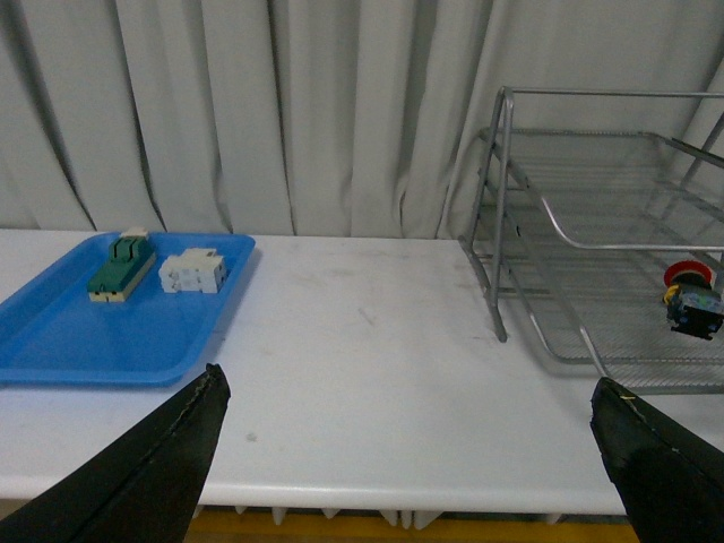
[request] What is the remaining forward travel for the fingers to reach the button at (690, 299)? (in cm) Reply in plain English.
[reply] Roughly 25.3 cm ahead of the tips.
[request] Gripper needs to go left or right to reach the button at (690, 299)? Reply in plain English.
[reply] For the button at (690, 299), it's right.
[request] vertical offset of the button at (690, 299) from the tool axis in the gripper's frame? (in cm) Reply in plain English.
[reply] It's 14.3 cm down in the gripper's frame.
